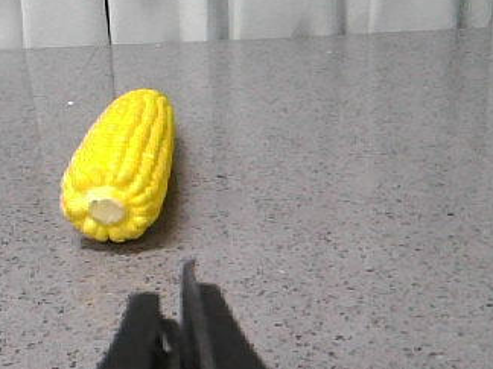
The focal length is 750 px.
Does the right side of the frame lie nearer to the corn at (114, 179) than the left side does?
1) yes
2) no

2

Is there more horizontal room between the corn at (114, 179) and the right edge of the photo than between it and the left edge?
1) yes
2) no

1

